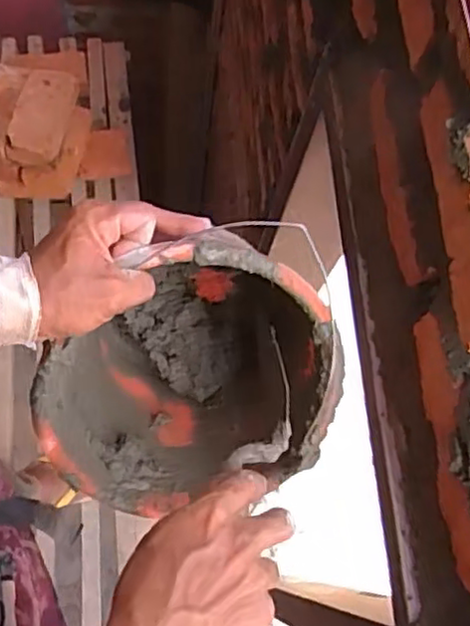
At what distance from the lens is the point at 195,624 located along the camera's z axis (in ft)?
1.17

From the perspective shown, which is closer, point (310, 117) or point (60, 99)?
point (310, 117)

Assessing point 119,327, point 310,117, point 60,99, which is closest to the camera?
point 119,327

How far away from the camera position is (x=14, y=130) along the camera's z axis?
4.449 ft

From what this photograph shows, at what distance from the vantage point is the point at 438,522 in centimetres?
49.6

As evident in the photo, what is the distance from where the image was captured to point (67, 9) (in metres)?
1.97

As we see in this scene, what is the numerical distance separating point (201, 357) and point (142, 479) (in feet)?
0.40

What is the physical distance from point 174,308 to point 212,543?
0.889 ft

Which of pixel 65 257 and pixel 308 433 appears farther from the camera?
pixel 308 433

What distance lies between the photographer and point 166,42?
6.904 feet

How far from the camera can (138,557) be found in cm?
37.7

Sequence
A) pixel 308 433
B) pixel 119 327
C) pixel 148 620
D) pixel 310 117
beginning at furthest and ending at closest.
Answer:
1. pixel 310 117
2. pixel 119 327
3. pixel 308 433
4. pixel 148 620

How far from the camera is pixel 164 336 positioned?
60.4cm

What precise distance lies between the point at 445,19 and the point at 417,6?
7.6 centimetres

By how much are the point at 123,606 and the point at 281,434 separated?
0.573ft

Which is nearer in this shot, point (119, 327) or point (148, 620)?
point (148, 620)

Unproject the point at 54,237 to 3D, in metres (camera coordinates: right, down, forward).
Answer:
(-0.114, -0.048, 0.411)

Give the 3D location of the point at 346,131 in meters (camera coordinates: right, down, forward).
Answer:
(0.105, -0.174, 0.640)

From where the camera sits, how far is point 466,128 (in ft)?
1.47

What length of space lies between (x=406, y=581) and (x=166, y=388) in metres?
0.27

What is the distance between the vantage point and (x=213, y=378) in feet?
2.08

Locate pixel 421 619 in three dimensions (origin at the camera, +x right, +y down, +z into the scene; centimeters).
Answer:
(13.5, 22.4, 49.8)

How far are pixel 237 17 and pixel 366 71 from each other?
91.2cm
